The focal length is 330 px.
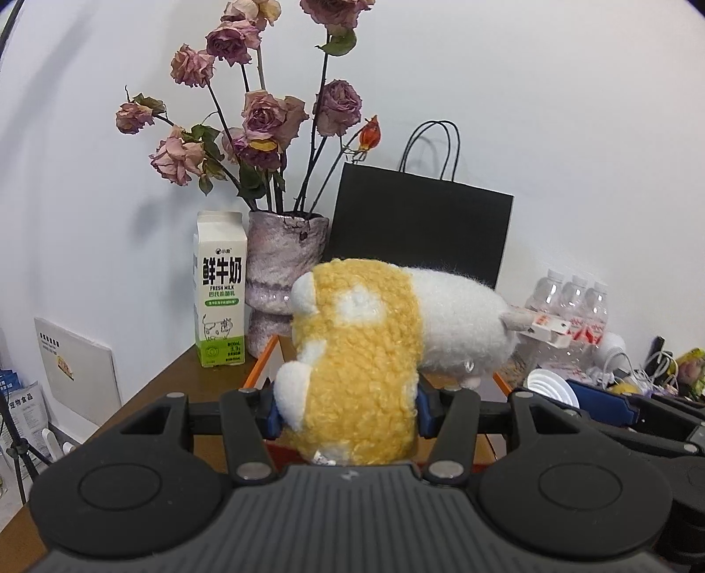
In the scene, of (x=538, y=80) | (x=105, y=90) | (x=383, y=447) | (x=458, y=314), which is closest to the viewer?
(x=383, y=447)

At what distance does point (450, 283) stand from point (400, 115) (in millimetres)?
470

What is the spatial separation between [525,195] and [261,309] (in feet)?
1.622

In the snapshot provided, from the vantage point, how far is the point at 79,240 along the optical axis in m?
0.622

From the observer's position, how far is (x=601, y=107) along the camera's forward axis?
0.445 m

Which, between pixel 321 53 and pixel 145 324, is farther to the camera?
pixel 145 324

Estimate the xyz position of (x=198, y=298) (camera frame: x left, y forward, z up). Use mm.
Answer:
(220, 438, -6)

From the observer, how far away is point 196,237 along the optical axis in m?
0.432

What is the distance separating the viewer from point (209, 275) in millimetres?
433

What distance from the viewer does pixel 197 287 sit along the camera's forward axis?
0.432 metres

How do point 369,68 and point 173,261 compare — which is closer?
point 369,68

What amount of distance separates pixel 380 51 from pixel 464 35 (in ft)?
0.550

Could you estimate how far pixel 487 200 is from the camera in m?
0.420

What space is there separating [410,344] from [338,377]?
3.6 centimetres

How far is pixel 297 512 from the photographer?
1.86 inches

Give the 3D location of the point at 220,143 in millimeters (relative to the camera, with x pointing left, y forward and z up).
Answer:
(210, 459, 241)

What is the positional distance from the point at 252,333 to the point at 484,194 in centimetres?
41.5

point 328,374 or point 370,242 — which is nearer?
point 328,374

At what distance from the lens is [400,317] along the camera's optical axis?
0.422 feet

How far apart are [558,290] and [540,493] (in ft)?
1.974

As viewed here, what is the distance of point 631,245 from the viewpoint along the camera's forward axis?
512 millimetres

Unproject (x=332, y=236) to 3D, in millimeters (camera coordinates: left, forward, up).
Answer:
(26, 467, 81)

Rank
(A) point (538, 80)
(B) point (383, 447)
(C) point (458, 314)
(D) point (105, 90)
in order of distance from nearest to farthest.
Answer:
(B) point (383, 447) < (C) point (458, 314) < (A) point (538, 80) < (D) point (105, 90)
